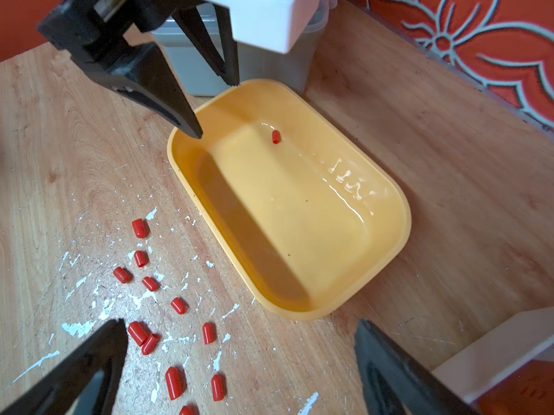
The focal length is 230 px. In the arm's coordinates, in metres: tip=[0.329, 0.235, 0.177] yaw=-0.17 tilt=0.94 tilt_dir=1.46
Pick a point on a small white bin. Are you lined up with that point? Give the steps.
Small white bin: at (514, 341)
Spot straight below the gripper: (257, 332)
Gap right in the image: about 0.194 m
Gap up in the image: about -0.003 m
Image right, in the arm's axes = (cos(yaw), sin(yaw)) = (cos(-0.17), sin(-0.17)) = (0.986, -0.169)
Image up, in the arm's axes = (-sin(yaw), cos(yaw)) = (0.169, 0.986)
Move = gap right * image right + gap up * image up = 0.194 * (0.986, -0.169) + (-0.003) * (0.169, 0.986) = (0.191, -0.036) m
New position = tip + move = (0.329, 0.235) + (0.191, -0.036) = (0.520, 0.199) m
Length of the move = sqrt(0.191^2 + (-0.036)^2) = 0.194 m
Lined up (within 0.02 m)? 0.194 >= 0.02, so no
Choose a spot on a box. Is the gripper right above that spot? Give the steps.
Box: at (401, 228)
Spot straight below the gripper: (257, 332)
Gap right in the image: about 0.131 m
Gap up in the image: about 0.078 m
Image right, in the arm's axes = (cos(yaw), sin(yaw)) = (cos(-0.17), sin(-0.17)) = (0.986, -0.169)
Image up, in the arm's axes = (-sin(yaw), cos(yaw)) = (0.169, 0.986)
Move = gap right * image right + gap up * image up = 0.131 * (0.986, -0.169) + 0.078 * (0.169, 0.986) = (0.142, 0.055) m
New position = tip + move = (0.329, 0.235) + (0.142, 0.055) = (0.471, 0.290) m
Length of the move = sqrt(0.142^2 + 0.055^2) = 0.152 m
Lined up (within 0.02 m)? 0.152 >= 0.02, so no
